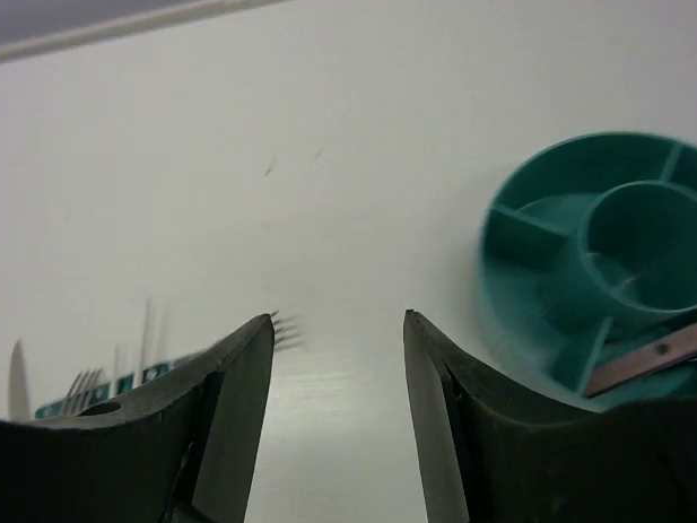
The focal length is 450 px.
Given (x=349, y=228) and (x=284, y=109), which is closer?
(x=349, y=228)

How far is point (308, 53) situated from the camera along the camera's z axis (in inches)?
16.51

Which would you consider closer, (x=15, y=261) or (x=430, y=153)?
(x=430, y=153)

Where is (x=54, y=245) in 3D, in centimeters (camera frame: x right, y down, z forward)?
(-26.2, -1.4, 39.7)

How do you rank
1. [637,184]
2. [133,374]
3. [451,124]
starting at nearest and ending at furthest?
[637,184], [133,374], [451,124]

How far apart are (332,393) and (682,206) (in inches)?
9.14

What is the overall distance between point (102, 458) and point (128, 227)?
38.1cm

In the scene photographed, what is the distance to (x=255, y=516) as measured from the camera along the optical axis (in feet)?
0.967

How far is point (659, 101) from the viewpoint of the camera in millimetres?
342

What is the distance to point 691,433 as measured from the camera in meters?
0.032

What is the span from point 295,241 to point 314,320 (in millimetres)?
67

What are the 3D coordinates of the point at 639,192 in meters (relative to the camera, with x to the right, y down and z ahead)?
(0.141, -0.033, 0.212)

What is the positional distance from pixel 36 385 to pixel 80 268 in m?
0.100

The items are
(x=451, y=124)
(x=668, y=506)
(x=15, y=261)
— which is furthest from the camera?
(x=15, y=261)

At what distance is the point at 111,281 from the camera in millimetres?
374

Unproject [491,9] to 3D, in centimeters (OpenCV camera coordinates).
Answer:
(12.9, -22.7, 39.8)

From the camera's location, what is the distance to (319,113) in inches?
15.50

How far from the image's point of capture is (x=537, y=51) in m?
0.376

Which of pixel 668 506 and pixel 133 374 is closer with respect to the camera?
pixel 668 506

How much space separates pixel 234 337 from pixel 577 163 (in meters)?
0.214

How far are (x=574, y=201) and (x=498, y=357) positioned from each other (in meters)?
0.114

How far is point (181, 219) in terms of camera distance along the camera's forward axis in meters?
0.382

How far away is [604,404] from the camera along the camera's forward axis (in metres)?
0.227
